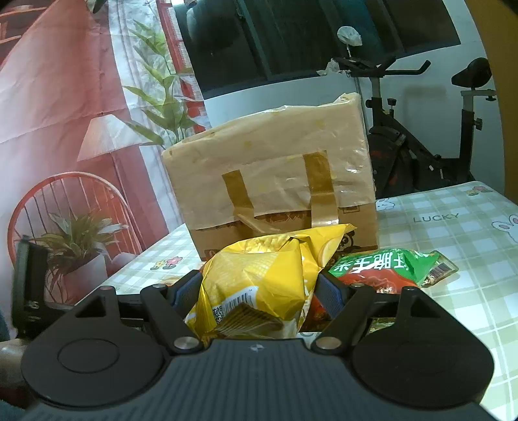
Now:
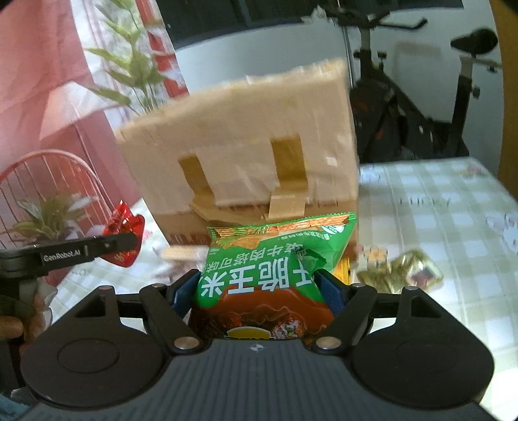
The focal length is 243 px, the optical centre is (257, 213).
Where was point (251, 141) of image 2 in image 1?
[287, 156]
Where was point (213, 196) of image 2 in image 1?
[252, 208]
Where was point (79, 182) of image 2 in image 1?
[111, 208]
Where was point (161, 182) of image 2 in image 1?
[203, 197]
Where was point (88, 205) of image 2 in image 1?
[118, 231]
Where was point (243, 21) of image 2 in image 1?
[264, 75]
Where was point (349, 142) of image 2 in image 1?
[365, 154]
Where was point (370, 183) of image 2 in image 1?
[386, 209]
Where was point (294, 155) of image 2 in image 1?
[322, 167]
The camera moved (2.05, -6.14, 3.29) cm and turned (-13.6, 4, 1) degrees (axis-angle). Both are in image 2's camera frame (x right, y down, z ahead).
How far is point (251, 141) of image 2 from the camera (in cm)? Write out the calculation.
Match in image 1: (287, 156)
Lens distortion: small
Without the rotation = (287, 156) rotated by (13.6, -4, -1) degrees = (270, 90)
Disparity in y = 90 - 141 = -51 px
Pixels from centre = 90 - 213 = -123 px
Depth = (focal length * move down - pixels from centre * move ahead) / disparity = (243 * (-6.14) - (-123) * 3.29) / (-51) = (-1492.02 - (-404.67)) / (-51) = -1087.35 / (-51) = 21.3 cm
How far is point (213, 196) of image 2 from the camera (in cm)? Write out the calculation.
Match in image 1: (252, 208)
Lens distortion: small
Without the rotation = (252, 208) rotated by (13.6, -4, -1) degrees = (234, 149)
Disparity in y = 149 - 196 = -47 px
Pixels from centre = 149 - 213 = -64 px
Depth = (focal length * move down - pixels from centre * move ahead) / disparity = (243 * (-6.14) - (-64) * 3.29) / (-47) = (-1492.02 - (-210.56)) / (-47) = -1281.46 / (-47) = 27.3 cm
